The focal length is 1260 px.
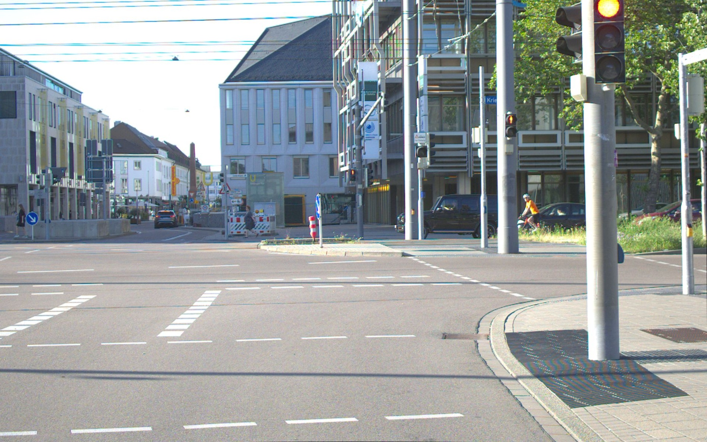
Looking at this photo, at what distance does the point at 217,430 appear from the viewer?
8263 mm

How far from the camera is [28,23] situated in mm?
36509

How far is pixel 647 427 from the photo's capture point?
27.2 feet

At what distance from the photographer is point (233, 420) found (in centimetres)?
857

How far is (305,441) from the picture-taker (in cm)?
792

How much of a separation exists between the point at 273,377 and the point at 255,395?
950 mm

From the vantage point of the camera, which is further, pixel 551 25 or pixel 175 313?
pixel 551 25

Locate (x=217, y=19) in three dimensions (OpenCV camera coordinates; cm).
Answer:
(-391, -574, 3693)

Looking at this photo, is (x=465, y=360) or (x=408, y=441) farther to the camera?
(x=465, y=360)

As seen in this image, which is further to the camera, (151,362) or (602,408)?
(151,362)

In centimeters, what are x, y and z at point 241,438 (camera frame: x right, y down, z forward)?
(-70, 140, 802)

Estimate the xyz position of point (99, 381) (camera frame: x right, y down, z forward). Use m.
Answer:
(-2.05, 1.33, 10.30)

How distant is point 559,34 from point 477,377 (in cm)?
5050

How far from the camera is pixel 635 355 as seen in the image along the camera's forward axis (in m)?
11.8

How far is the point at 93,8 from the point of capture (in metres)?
33.7

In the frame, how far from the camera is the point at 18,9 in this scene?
33.7 meters

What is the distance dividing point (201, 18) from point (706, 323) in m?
25.0

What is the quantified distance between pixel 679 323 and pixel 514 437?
23.1 ft

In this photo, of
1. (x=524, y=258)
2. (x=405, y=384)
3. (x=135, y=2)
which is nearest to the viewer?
(x=405, y=384)

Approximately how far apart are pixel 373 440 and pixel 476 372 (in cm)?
308

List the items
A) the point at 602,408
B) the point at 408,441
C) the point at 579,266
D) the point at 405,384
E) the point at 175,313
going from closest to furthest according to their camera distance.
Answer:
the point at 408,441, the point at 602,408, the point at 405,384, the point at 175,313, the point at 579,266

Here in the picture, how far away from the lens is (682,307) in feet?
54.3

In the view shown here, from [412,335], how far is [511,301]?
4705 mm
